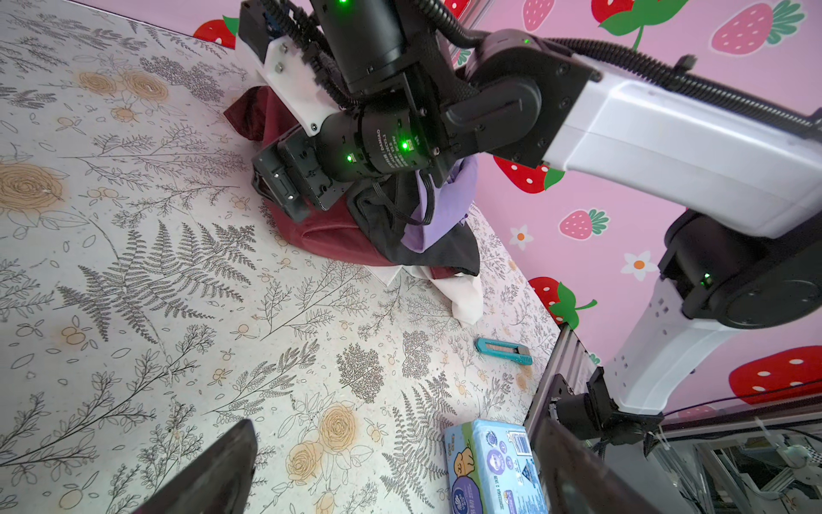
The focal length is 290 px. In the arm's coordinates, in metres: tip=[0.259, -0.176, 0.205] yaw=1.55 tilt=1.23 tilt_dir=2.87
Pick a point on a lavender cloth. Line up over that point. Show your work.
Lavender cloth: at (455, 195)
Spot straight below the gripper: (254, 485)
Offset right in the picture ≈ 0.132 m
Offset up in the picture ≈ 0.278 m
Picture right, in the arm's axes = (cos(yaw), sin(yaw)) = (cos(1.55), sin(1.55)) = (0.021, 1.000)
Picture up, in the arm's axes = (-sin(yaw), cos(yaw)) = (-1.000, 0.021)
Move = offset right · picture right + offset up · picture up = 0.132 · (0.021, 1.000) + 0.278 · (-1.000, 0.021) = (-0.275, 0.138) m
Target = tip + move = (0.259, -0.176) + (-0.275, 0.138) = (-0.016, -0.038) m
Distance to move = √((-0.275)² + 0.138²) = 0.308 m
Lined up already (within 0.02 m)? 0.308 ≥ 0.02, so no
